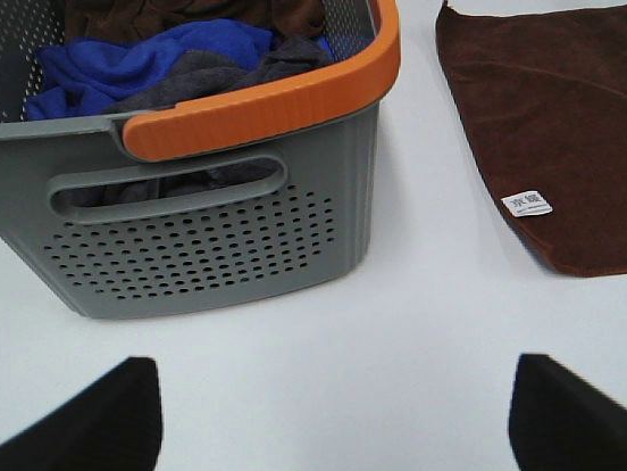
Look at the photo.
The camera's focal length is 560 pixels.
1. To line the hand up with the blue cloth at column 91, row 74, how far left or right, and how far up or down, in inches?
That's 7in to the left and 2in up.
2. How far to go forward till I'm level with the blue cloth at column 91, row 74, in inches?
Around 14in forward.
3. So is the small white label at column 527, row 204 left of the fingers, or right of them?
Confirmed: right.
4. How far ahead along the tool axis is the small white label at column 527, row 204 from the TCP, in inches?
13in more.
